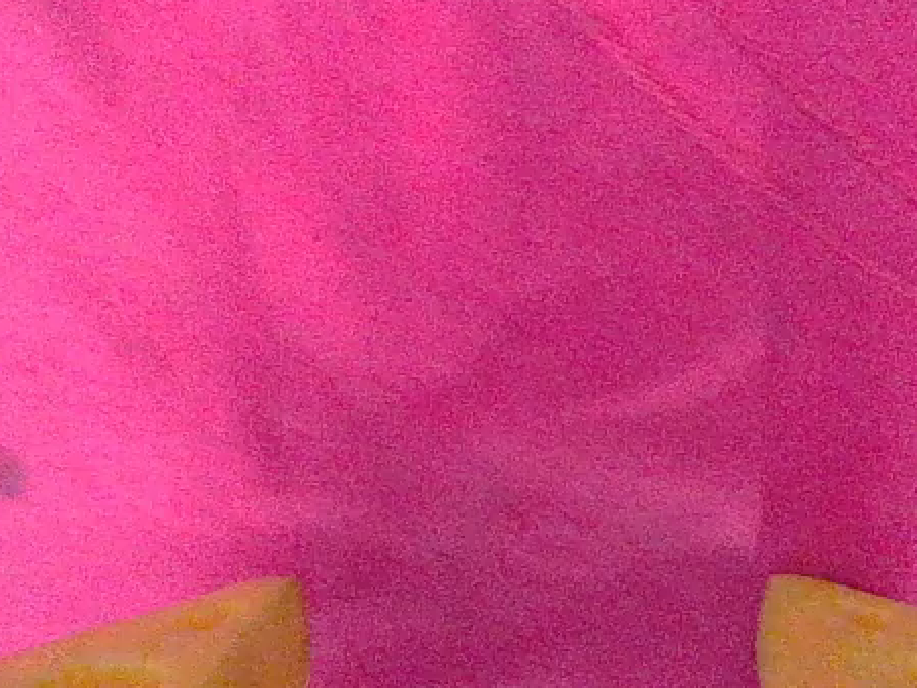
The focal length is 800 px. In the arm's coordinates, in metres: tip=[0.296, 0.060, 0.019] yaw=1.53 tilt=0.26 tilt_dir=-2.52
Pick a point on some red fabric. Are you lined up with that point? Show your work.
Red fabric: at (532, 242)
Spot straight below the gripper: (539, 588)
Gap right in the picture ≈ -0.001 m
Gap up in the picture ≈ 0.043 m
Picture right, in the arm's axes = (cos(yaw), sin(yaw)) = (cos(1.53), sin(1.53)) = (0.041, 0.999)
Picture up, in the arm's axes = (-sin(yaw), cos(yaw)) = (-0.999, 0.041)
Move = gap right · picture right + gap up · picture up = -0.001 · (0.041, 0.999) + 0.043 · (-0.999, 0.041) = (-0.043, 0.001) m
New position = tip + move = (0.296, 0.060) + (-0.043, 0.001) = (0.253, 0.061) m
Length of the move = √((-0.043)² + 0.001²) = 0.043 m
Lined up (within 0.02 m)? 0.043 ≥ 0.02, so no
